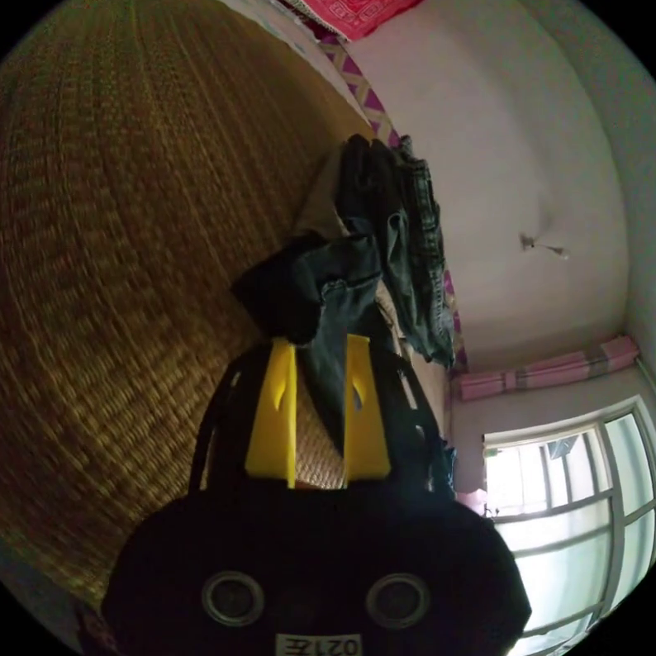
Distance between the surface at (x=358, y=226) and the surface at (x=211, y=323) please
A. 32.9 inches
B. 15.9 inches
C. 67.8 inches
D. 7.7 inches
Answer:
D. 7.7 inches
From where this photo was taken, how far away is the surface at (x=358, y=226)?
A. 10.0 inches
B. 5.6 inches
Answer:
A. 10.0 inches
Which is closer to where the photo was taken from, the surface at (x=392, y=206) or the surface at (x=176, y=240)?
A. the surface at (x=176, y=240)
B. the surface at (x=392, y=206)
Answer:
A. the surface at (x=176, y=240)
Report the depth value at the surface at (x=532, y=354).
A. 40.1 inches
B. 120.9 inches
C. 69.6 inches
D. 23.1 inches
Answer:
C. 69.6 inches
